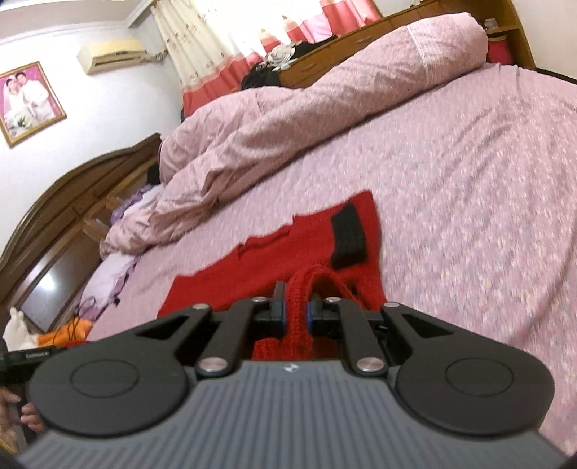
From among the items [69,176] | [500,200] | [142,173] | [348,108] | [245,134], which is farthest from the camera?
[142,173]

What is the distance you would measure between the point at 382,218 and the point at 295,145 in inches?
18.88

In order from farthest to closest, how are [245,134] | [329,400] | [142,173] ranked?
[142,173] > [245,134] > [329,400]

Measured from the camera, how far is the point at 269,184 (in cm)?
77.0

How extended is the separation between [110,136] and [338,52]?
2.075 meters

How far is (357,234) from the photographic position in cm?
31.5

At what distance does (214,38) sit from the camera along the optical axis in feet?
7.491

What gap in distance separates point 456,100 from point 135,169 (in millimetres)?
2108

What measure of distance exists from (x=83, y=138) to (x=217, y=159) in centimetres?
156.2

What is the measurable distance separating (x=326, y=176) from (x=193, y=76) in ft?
8.674

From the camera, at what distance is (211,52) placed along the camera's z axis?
2.355 metres

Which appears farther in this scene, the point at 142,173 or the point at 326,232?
the point at 142,173

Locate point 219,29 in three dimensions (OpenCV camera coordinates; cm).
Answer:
(-78.1, -207.2, 225.7)

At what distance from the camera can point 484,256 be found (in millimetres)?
218

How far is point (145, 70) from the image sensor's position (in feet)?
7.435

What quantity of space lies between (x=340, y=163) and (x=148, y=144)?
206.0 cm

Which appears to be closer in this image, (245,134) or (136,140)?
(245,134)

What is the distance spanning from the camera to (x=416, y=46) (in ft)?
2.043

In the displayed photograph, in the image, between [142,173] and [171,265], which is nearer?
[171,265]

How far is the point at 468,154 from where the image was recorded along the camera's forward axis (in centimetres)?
33.3

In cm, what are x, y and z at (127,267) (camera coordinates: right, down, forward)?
(-73.5, 20.1, 102.1)

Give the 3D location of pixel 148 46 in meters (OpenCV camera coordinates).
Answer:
(-1.712, -2.103, 2.349)

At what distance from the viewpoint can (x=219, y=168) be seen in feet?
2.596
